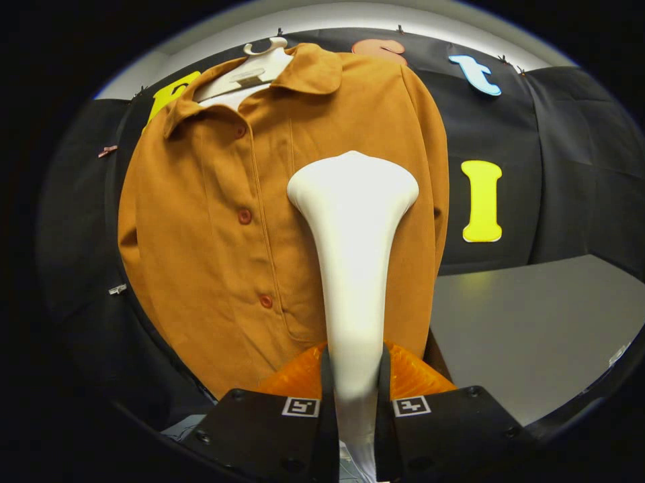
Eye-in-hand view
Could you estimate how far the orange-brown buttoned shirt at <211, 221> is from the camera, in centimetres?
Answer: 20.1
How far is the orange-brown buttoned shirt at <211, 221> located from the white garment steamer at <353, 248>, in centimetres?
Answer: 15.4
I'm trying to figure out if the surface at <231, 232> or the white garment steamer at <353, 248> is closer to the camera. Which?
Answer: white garment steamer at <353, 248>
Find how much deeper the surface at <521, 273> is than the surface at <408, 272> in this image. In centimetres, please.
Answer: 7.2
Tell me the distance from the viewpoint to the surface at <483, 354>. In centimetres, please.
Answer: 13.4
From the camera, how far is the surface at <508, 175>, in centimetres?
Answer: 52.4
